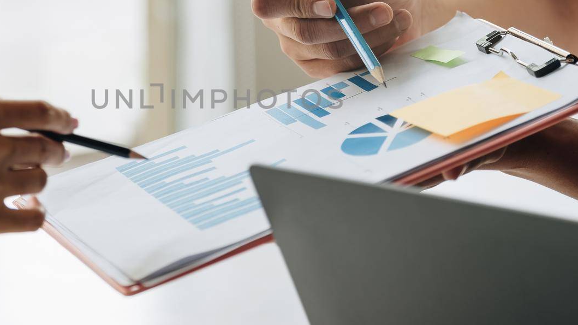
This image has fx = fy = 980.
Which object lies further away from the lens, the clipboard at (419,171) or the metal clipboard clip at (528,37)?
The metal clipboard clip.
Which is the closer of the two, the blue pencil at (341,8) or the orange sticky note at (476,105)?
The orange sticky note.
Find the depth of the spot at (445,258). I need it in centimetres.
~41.3 cm.
